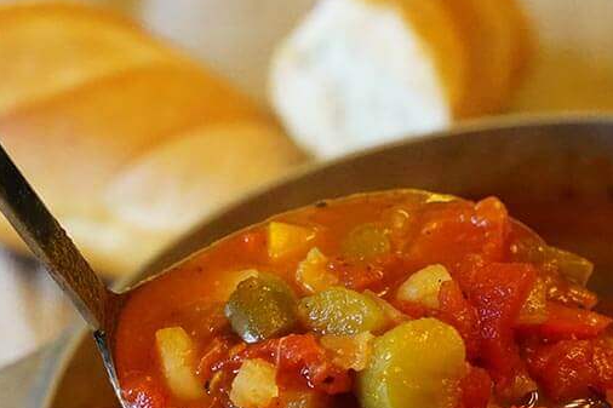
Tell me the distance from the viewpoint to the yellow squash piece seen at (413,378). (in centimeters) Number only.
38.5
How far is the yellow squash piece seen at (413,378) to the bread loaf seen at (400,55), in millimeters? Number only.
350
